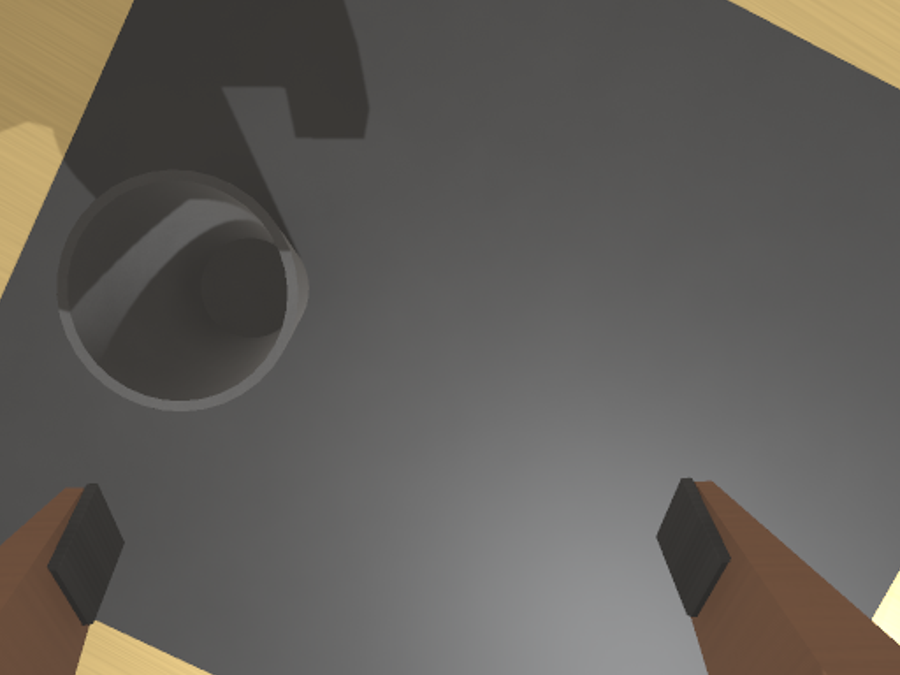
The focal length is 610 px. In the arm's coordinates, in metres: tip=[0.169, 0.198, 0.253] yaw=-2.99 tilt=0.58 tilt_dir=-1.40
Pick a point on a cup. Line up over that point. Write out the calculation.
Cup: at (180, 290)
Spot straight below the gripper: (397, 376)
Offset right in the image ~ -0.084 m
Offset up in the image ~ 0.038 m
Image right, in the arm's axes = (cos(yaw), sin(yaw)) = (cos(-2.99), sin(-2.99)) = (-0.989, -0.151)
Image up, in the arm's axes = (-sin(yaw), cos(yaw)) = (0.151, -0.989)
Move = offset right * image right + offset up * image up = -0.084 * (-0.989, -0.151) + 0.038 * (0.151, -0.989) = (0.089, -0.025) m
Target = tip + move = (0.169, 0.198) + (0.089, -0.025) = (0.258, 0.173) m
Distance to move = sqrt(0.089**2 + (-0.025)**2) = 0.092 m
Already lined up (within 0.02 m)? 0.092 >= 0.02, so no
